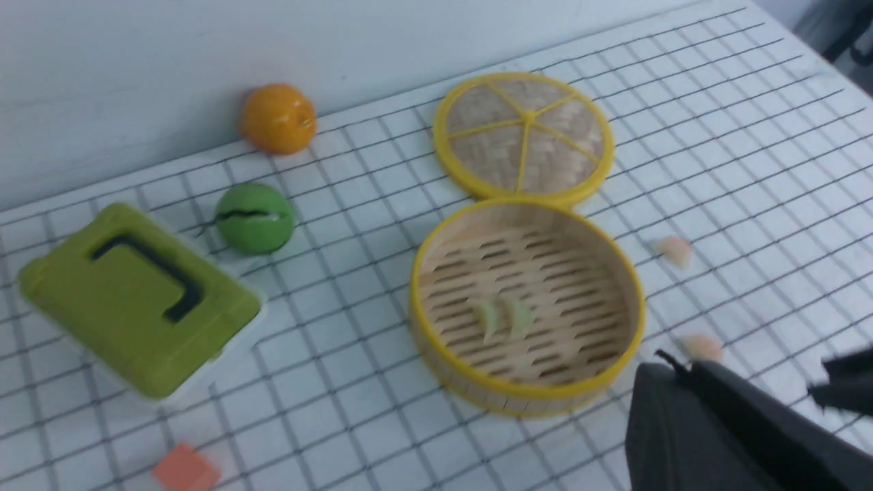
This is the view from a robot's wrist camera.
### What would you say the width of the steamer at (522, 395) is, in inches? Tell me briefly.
The breadth of the steamer at (522, 395) is about 8.5 in.

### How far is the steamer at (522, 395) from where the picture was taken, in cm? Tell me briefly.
The estimated depth of the steamer at (522, 395) from the camera is 52.4 cm.

